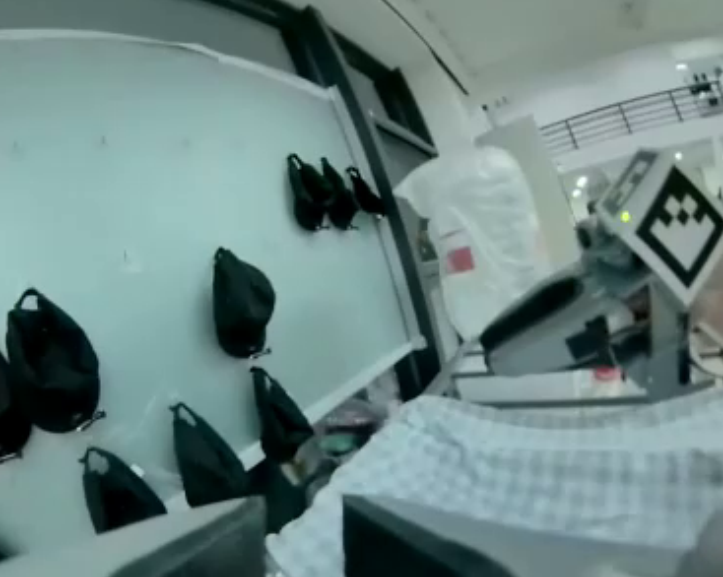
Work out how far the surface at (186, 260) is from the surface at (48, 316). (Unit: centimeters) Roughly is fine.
Roughly 32 cm.
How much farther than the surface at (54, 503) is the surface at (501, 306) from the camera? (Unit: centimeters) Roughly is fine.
Close to 41 cm.
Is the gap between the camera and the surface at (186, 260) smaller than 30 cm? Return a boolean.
false
